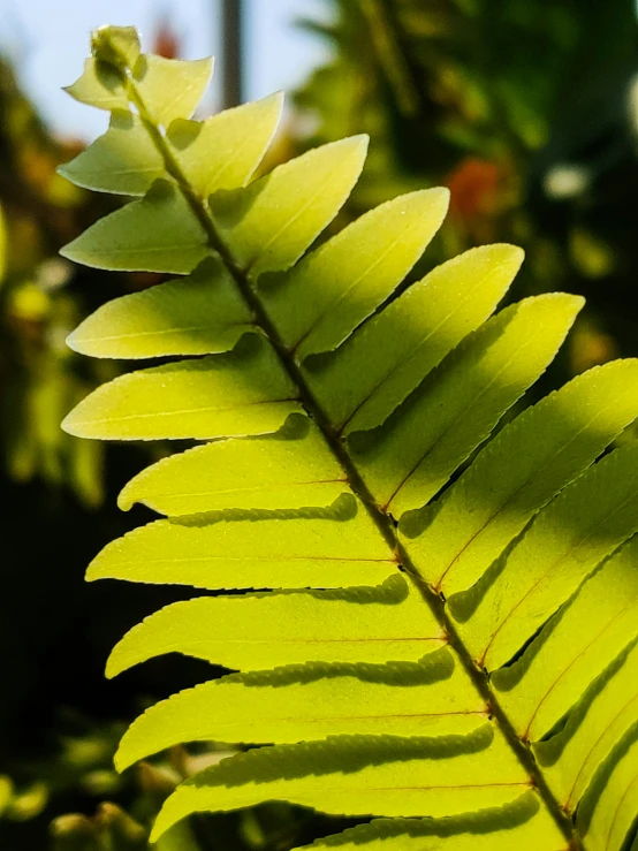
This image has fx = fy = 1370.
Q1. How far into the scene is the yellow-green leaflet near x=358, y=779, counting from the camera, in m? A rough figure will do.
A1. 0.15

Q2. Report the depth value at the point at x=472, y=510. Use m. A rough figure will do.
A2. 0.15

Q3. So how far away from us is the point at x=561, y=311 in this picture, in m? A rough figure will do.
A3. 0.15

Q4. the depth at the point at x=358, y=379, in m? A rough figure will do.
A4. 0.15

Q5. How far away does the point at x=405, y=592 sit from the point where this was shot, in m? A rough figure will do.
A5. 0.15

